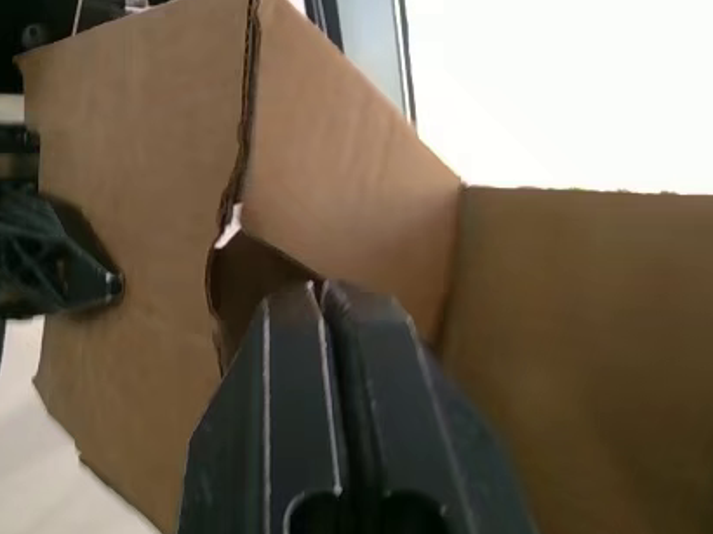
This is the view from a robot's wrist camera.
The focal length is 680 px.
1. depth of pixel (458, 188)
150 millimetres
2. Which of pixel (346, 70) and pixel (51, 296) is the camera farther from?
pixel (51, 296)
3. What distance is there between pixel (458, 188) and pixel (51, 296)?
104 millimetres
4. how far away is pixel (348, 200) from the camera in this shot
126 millimetres
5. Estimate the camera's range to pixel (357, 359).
73 millimetres
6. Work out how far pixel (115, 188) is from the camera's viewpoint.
157 millimetres
